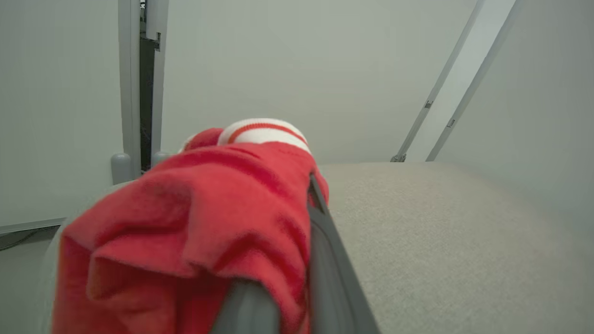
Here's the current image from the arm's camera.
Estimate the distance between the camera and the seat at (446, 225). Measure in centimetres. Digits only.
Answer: 34.9
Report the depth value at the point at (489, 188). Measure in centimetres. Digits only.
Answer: 53.9
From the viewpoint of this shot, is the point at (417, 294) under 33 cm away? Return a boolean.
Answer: true
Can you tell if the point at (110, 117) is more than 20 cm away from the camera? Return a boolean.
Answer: true
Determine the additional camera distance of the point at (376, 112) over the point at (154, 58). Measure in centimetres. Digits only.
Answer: 44.6
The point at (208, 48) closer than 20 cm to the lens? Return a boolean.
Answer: false
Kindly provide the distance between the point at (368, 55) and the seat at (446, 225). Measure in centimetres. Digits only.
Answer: 56.2
